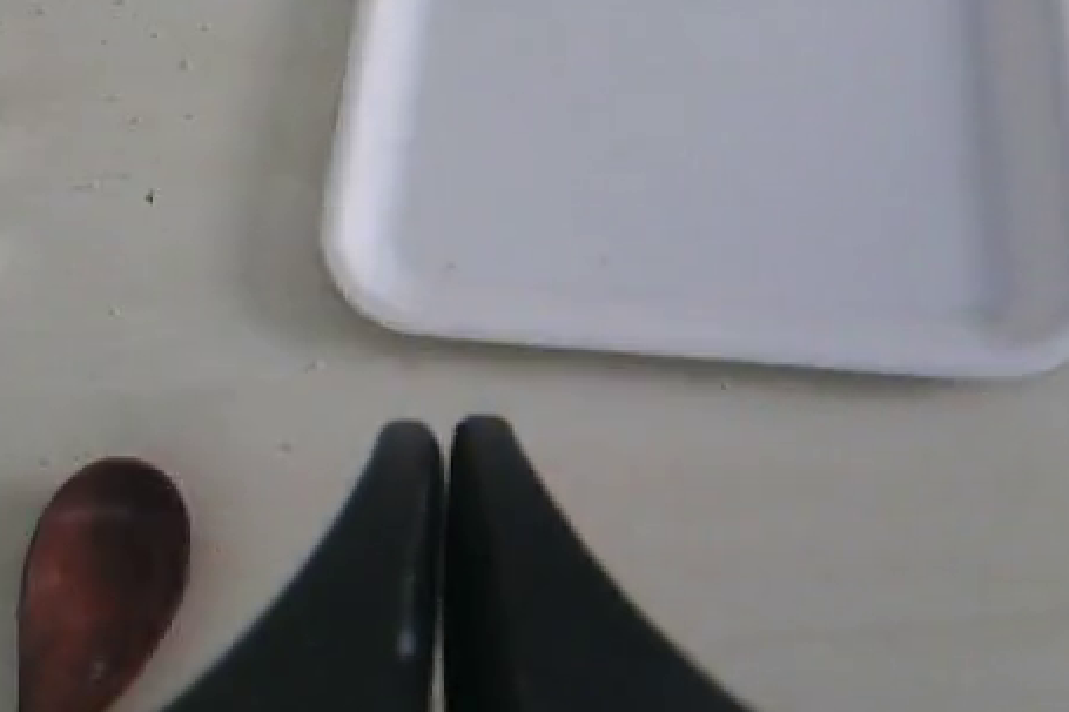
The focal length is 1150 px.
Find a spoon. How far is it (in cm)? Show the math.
Position in the image: (95, 586)
Opposite edges: (17, 626), (159, 645)
Apparent size = √((159 - 17)² + (645 - 626)²) = 143 px
True size ≈ 3.3 cm
Depth = focal length · true size / apparent size = 1150 · 3.3 / 143 = 26.5 cm
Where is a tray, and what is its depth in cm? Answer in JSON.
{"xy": [741, 10], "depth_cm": 35.0}
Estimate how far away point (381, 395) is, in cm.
30.6
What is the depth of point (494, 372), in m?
0.305
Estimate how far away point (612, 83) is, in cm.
34.4
